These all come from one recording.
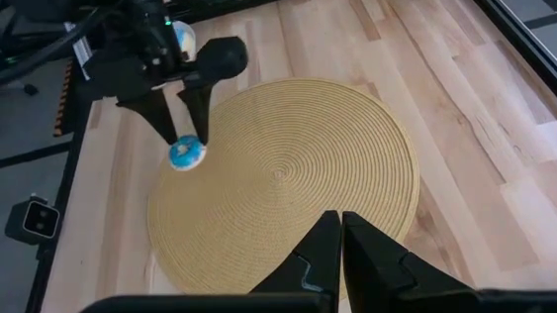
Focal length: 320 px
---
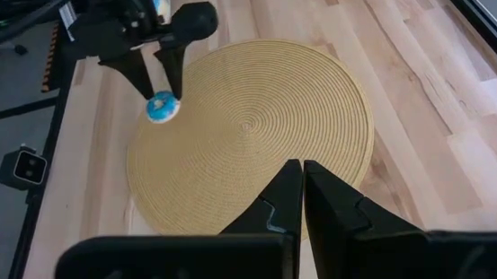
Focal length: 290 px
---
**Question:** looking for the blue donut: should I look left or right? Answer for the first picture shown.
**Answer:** left

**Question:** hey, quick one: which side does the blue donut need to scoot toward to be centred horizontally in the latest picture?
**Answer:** right

